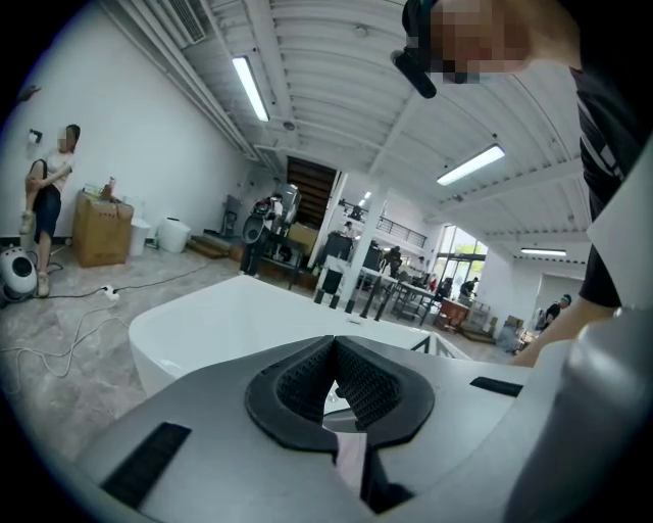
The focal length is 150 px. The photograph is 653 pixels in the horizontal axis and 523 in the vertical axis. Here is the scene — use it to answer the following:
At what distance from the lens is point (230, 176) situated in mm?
3193

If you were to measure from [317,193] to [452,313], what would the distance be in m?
4.680

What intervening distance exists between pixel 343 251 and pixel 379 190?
154.4 cm

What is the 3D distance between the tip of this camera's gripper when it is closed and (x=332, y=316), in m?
0.763

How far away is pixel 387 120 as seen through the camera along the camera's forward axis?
1.646m

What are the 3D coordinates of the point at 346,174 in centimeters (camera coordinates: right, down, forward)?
(33.2, -190.1, 316.2)

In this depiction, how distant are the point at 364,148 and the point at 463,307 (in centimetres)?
432.1

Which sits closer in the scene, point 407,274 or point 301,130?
point 301,130

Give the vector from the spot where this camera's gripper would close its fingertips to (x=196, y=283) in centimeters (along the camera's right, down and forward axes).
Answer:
(-165.7, 24.0, 140.3)

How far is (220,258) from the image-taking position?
2738 mm

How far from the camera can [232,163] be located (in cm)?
306.7

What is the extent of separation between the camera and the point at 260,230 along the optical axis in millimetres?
2110

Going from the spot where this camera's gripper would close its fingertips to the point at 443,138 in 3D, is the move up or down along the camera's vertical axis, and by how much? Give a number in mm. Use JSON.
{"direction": "up", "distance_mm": 1730}

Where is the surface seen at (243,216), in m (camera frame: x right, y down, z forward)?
(-2.679, -1.322, 4.218)

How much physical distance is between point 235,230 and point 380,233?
4.782m

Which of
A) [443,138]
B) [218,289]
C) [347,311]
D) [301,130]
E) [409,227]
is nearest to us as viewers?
[218,289]

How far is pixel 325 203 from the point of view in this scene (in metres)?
4.277

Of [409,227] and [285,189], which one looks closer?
[285,189]

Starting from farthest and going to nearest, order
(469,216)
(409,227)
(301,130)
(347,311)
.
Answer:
(409,227) > (469,216) > (301,130) > (347,311)

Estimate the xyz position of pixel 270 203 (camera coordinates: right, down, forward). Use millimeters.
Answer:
(-929, -855, 2196)

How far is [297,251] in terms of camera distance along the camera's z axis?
3.221 meters

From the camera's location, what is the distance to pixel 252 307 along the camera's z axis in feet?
2.129

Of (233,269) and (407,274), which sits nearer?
(233,269)

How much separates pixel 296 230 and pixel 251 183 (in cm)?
268.2

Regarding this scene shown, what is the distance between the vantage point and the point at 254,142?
287.7cm

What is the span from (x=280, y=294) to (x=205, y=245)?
3041mm

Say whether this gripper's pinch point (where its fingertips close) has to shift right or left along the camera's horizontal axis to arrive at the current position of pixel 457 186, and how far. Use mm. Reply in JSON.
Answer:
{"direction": "right", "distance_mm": 2414}
